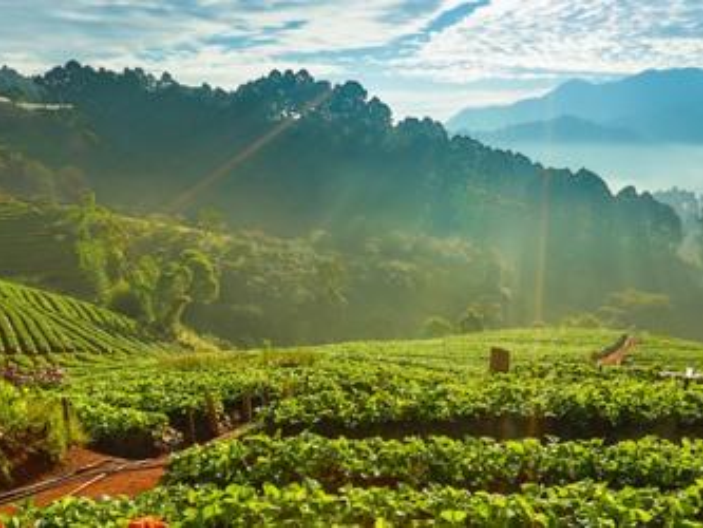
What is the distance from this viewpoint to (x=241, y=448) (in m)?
13.2

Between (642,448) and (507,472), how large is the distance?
2619 millimetres

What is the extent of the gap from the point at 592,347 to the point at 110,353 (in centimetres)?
4667

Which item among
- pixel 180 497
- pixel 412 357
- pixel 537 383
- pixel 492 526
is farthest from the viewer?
pixel 412 357

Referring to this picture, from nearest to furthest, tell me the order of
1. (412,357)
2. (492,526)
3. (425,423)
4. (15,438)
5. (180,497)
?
(492,526), (180,497), (15,438), (425,423), (412,357)

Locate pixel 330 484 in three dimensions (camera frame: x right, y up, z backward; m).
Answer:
(-0.33, -3.59, -12.83)

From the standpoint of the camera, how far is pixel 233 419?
20.9 m

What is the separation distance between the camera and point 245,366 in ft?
102

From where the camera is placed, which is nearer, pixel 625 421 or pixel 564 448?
pixel 564 448

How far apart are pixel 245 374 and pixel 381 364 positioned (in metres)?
14.0

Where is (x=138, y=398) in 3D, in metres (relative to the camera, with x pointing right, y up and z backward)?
(-5.16, -3.27, -19.49)

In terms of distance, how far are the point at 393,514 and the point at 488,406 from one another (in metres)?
8.35

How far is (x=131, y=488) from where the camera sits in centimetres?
1398

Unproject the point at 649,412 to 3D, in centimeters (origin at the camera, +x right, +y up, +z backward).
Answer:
(670, -336, -1732)

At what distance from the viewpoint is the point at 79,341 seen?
75.9 metres

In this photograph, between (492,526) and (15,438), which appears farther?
(15,438)

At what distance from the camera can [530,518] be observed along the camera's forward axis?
9.12 m

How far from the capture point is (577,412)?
693 inches

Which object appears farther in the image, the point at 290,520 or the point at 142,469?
the point at 142,469

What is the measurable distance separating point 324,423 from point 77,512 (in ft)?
25.8

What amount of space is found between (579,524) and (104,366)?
56.1m

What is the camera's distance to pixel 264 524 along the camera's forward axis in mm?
9257

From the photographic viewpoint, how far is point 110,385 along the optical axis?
25433 millimetres
